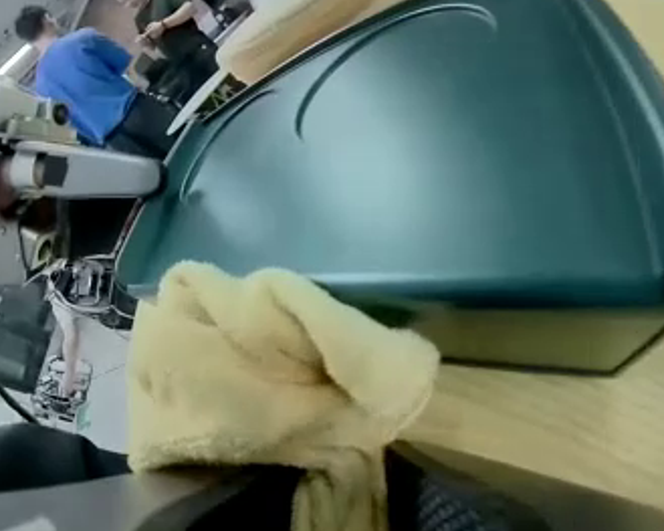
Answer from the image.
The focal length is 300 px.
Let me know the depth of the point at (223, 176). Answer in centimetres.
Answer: Estimated at 15.4 centimetres.
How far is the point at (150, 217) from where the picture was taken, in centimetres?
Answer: That's 18.8 centimetres.
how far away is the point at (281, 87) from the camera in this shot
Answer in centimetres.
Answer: 15.7 centimetres, roughly.
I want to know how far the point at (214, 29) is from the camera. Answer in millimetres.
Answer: 3096 millimetres from the camera.
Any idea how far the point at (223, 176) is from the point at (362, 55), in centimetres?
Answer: About 9.0 centimetres, straight-line.
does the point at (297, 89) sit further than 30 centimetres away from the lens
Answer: no
